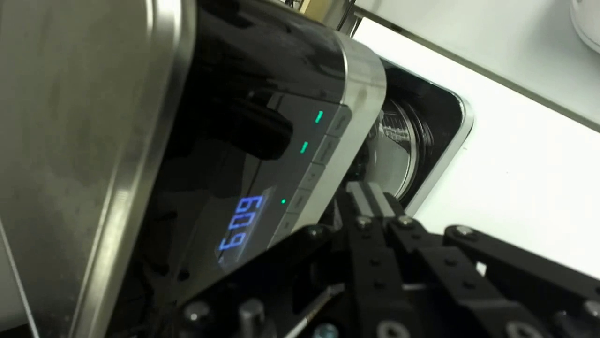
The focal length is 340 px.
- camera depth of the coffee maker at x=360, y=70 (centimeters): 16.8
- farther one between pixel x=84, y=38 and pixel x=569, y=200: pixel x=569, y=200
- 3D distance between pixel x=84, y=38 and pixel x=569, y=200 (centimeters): 38.6
